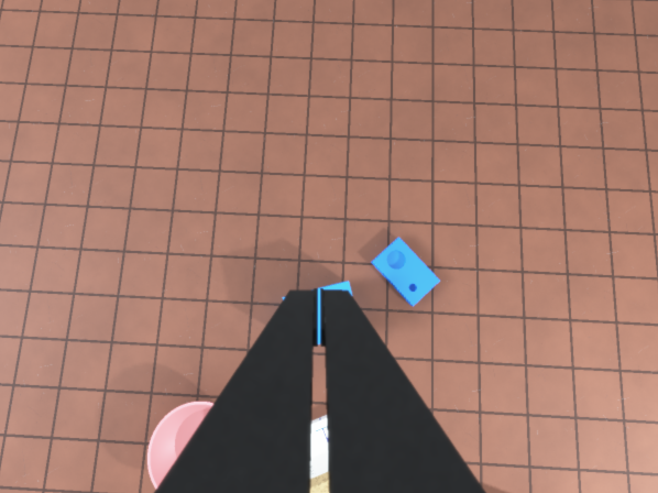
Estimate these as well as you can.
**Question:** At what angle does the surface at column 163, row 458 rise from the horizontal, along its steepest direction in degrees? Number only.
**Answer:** 58

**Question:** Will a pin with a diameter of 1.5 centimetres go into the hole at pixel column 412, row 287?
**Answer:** Nope.

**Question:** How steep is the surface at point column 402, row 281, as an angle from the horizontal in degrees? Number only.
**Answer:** 1

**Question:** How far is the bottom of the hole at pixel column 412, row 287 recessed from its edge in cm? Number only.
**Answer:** 0.6

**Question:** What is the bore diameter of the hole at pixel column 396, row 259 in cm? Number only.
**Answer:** 2.0

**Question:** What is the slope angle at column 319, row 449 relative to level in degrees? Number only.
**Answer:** 0

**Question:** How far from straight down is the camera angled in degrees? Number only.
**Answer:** 6

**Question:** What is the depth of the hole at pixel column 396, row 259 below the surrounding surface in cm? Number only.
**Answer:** 0.4

